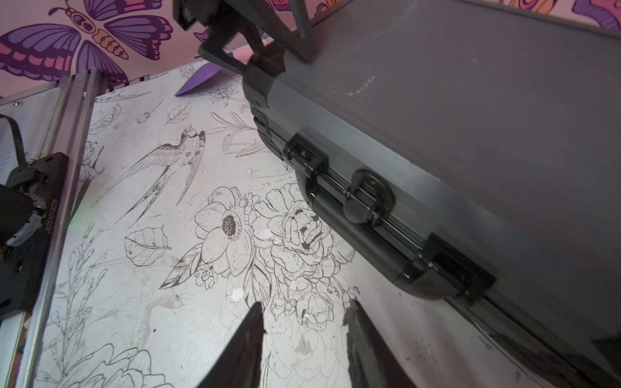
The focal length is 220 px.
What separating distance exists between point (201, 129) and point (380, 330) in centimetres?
31.1

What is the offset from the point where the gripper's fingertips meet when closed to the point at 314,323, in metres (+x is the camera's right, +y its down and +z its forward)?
(0.007, 0.053, 0.087)

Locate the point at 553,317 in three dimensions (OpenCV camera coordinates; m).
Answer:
(0.119, 0.057, 0.104)

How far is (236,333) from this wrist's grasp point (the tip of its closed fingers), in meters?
0.031

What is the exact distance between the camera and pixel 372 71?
17.5 cm

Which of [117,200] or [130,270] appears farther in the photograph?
[117,200]

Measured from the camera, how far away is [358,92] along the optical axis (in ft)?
0.541

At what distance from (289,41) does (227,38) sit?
0.086 m

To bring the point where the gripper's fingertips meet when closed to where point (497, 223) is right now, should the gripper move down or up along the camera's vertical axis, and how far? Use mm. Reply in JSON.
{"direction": "up", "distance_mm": 35}

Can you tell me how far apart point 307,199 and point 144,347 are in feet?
0.609

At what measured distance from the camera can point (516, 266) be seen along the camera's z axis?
10.3cm

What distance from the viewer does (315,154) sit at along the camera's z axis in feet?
0.560

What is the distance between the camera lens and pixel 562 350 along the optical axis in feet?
0.374

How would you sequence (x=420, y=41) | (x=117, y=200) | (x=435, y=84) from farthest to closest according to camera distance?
(x=117, y=200) → (x=420, y=41) → (x=435, y=84)

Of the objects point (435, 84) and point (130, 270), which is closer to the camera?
point (435, 84)

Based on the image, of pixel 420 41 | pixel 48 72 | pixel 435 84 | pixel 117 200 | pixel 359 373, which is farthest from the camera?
pixel 48 72

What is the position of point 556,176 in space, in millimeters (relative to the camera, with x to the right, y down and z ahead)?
(134, -7, 116)

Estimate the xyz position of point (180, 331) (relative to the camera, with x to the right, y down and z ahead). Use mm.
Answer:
(-108, 116, 191)

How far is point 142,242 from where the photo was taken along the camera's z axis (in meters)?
0.237

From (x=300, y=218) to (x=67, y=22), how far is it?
0.514 meters

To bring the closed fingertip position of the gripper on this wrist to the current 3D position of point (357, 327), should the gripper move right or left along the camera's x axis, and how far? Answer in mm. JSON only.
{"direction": "right", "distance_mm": 19}

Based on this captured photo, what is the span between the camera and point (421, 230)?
0.138 m

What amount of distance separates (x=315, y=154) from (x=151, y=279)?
19.9 centimetres

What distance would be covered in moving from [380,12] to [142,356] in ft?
1.203

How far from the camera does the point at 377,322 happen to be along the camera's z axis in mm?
177

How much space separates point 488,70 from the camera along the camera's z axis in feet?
0.528

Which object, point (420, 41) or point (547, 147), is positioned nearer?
point (547, 147)
